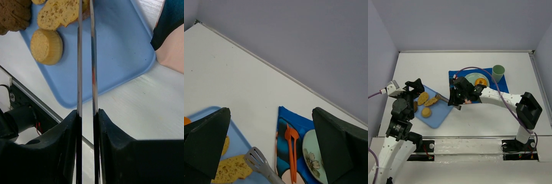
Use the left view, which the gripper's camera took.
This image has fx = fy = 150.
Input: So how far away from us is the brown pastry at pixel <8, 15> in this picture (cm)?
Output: 26.7 cm
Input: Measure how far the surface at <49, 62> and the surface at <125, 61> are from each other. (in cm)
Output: 13.6 cm
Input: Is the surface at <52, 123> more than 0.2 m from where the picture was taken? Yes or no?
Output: Yes
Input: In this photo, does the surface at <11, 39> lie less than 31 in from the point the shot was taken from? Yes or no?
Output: Yes
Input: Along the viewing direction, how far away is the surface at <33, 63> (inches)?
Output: 13.6 in
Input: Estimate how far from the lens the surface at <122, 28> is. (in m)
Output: 0.207 m
